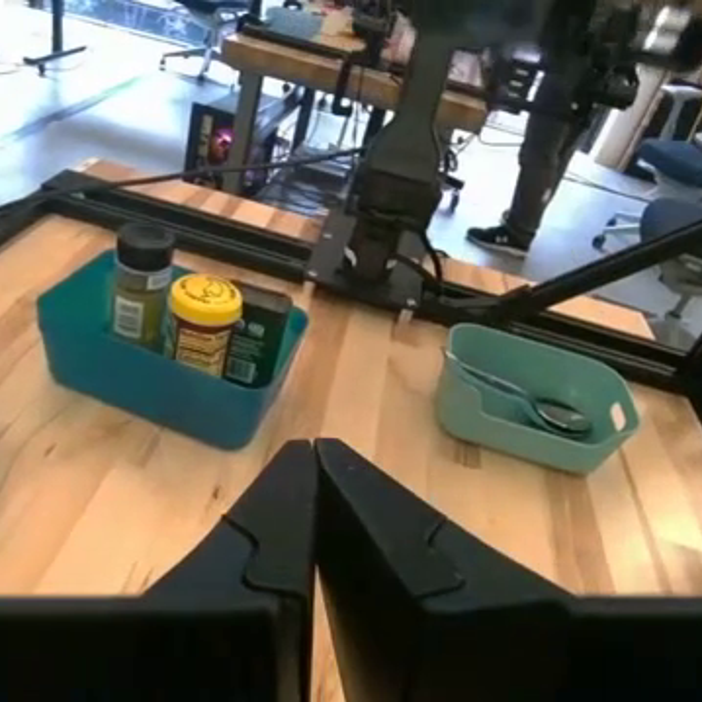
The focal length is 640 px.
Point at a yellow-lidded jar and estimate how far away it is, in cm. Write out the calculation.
Pixel: (204, 315)
Edge pixels: (186, 364), (214, 276)
Size in pixels = sqrt((214 - 186)^2 + (364 - 276)^2) = 92 px
True size ≈ 6.3 cm
Distance from the camera = focal length * true size / size in pixels = 640 * 6.3 / 92 = 43.8 cm
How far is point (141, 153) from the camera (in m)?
3.202
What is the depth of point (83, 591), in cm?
35.6
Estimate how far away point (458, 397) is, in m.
0.514
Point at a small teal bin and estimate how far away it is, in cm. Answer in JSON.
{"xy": [104, 368], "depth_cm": 46.0}
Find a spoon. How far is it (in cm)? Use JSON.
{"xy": [568, 417], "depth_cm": 56.4}
